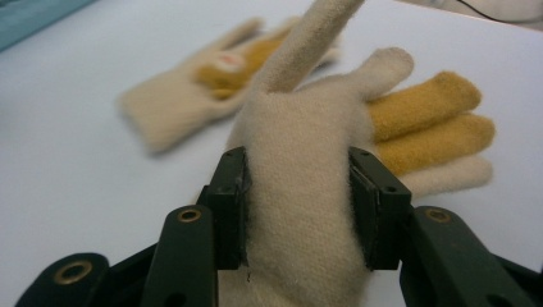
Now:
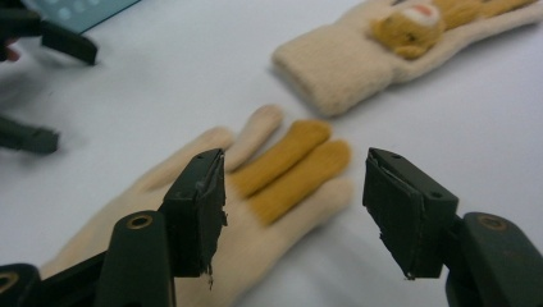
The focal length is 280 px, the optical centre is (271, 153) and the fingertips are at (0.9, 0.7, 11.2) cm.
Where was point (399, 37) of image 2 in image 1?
[212, 83]
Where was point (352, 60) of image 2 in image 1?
[176, 104]
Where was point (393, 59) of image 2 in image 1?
[208, 101]
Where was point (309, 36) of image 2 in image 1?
[148, 83]
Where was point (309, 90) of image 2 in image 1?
[142, 131]
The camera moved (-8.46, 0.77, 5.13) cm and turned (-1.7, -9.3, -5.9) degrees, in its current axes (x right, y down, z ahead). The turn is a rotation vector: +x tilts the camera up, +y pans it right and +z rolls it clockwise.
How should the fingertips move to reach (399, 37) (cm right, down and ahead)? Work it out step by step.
Match in image 1: (212, 83)
Lens distortion: small
Corrected for the turn = (212, 83) rotated by (1.7, 9.3, 5.9) degrees = (266, 72)
Disparity in x = 266 - 399 = -133 px
Pixels from centre = 266 - 271 = -5 px
Depth = (focal length · move right - pixels from centre · move ahead) / disparity = (280 · (-8.46) - (-5) · 5.13) / (-133) = (-2368.8 - (-25.65)) / (-133) = -2343.15 / (-133) = 17.6 cm
Right of the camera = (x - centre x) · depth / focal length = (399 - 271) · 17.6 / 280 = 8.0 cm
Down from the camera = (y - centre y) · depth / focal length = (37 - 153) · 17.6 / 280 = -7.3 cm
Offset = (right, down, depth) - fingertips = (8.0, -7.3, 17.6) - (0.9, 0.7, 11.2) = (7.1, -8.0, 6.4) cm
Between the fingers? no
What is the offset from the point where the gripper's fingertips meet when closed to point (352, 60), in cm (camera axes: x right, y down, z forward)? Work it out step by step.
Match in image 1: (176, 104)
Lens distortion: small
Corrected for the turn = (176, 104) rotated by (1.7, 9.3, 5.9) degrees = (230, 91)
Disparity in x = 230 - 352 = -122 px
Pixels from centre = 230 - 271 = -41 px
Depth = (focal length · move right - pixels from centre · move ahead) / disparity = (280 · (-8.46) - (-41) · 5.13) / (-122) = (-2368.8 - (-210.33)) / (-122) = -2158.47 / (-122) = 17.7 cm
Right of the camera = (x - centre x) · depth / focal length = (352 - 271) · 17.7 / 280 = 5.1 cm
Down from the camera = (y - centre y) · depth / focal length = (60 - 153) · 17.7 / 280 = -5.9 cm
Offset = (right, down, depth) - fingertips = (5.1, -5.9, 17.7) - (0.9, 0.7, 11.2) = (4.2, -6.6, 6.5) cm
Between the fingers? no
